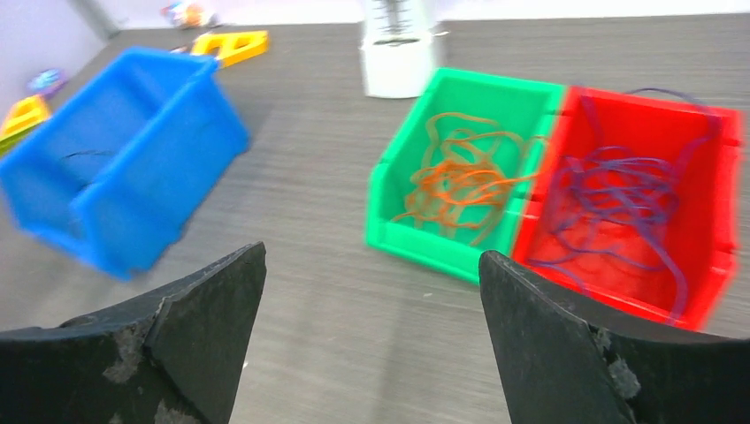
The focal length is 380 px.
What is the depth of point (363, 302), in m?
0.338
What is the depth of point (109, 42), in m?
0.733
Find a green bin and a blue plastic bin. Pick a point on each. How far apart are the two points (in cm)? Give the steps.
Green bin: at (508, 101), depth ≈ 35.5 cm
Blue plastic bin: at (110, 176), depth ≈ 33.1 cm
Difference across the image ≈ 36.3 cm
Depth difference = 35.5 - 33.1 = 2.4 cm
Straight-line distance = √(difference across the image² + depth difference²) = √(36.3² + 2.4²) = 36.4 cm
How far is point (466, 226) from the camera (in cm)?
35.1
